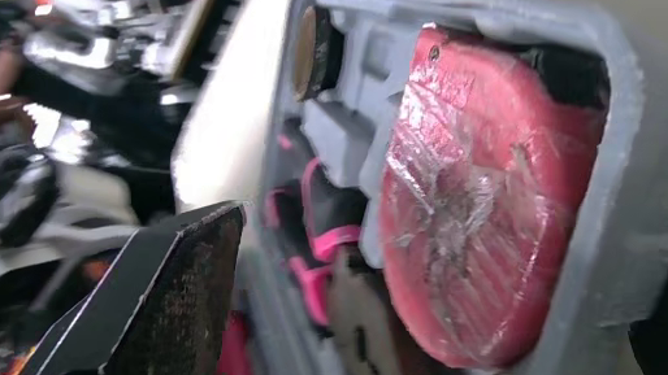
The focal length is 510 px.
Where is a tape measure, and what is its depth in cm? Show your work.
Position in the image: (484, 212)
Opposite edges: (434, 357), (518, 54)
Size in pixels = √((518 − 434)² + (357 − 54)²) = 314 px
True size ≈ 5.5 cm
Distance from the camera = focal length × true size / size in pixels = 510 × 5.5 / 314 = 8.9 cm
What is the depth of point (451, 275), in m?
0.091
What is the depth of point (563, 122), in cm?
7.2
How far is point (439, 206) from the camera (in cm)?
9.8
